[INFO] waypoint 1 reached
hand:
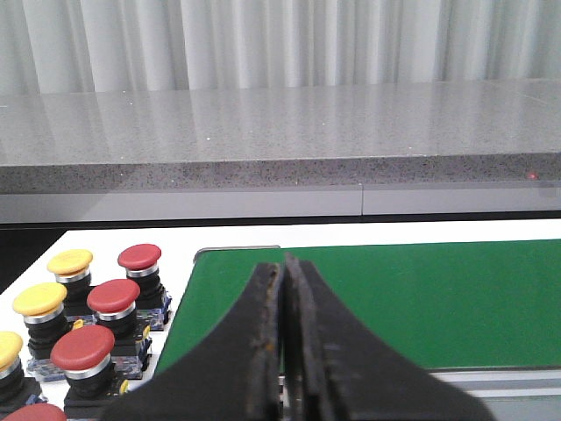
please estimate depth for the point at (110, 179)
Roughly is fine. 58 centimetres
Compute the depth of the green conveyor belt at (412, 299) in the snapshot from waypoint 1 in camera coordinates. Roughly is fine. 32 centimetres
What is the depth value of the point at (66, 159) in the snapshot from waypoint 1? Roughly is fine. 59 centimetres
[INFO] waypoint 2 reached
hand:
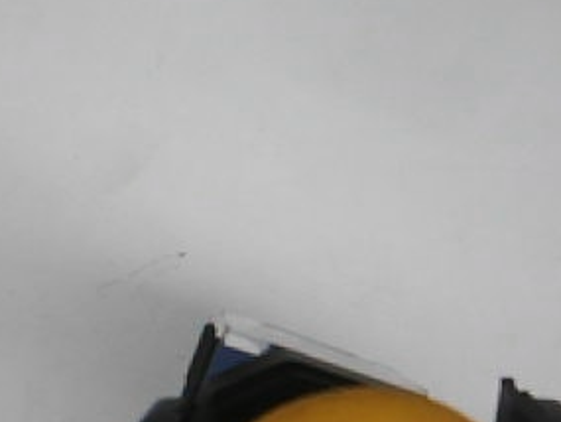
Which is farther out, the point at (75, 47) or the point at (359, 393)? The point at (75, 47)
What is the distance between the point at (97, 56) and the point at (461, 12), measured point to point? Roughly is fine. 10 centimetres
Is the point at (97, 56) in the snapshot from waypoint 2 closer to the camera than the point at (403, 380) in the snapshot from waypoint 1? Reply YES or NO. NO
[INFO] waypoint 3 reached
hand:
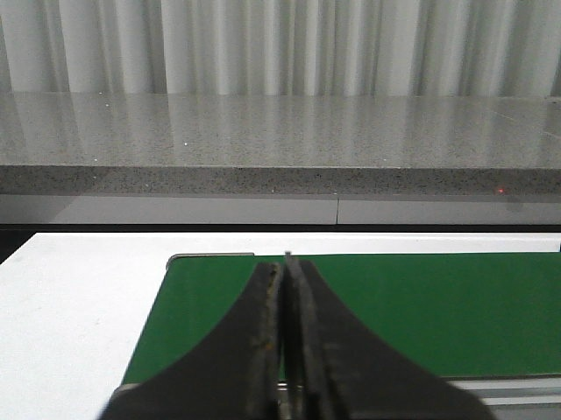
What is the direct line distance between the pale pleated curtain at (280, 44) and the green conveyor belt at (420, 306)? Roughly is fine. 84 centimetres
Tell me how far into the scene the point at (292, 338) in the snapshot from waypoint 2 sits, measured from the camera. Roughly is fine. 26 centimetres
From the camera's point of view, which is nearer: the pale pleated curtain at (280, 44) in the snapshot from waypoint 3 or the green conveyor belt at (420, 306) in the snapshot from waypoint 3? The green conveyor belt
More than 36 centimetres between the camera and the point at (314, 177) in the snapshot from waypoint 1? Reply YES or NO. YES
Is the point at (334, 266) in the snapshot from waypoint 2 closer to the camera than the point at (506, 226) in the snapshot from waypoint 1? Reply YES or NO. YES
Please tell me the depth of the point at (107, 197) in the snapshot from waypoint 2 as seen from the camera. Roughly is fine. 26 centimetres
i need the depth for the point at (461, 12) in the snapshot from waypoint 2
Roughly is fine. 28 centimetres
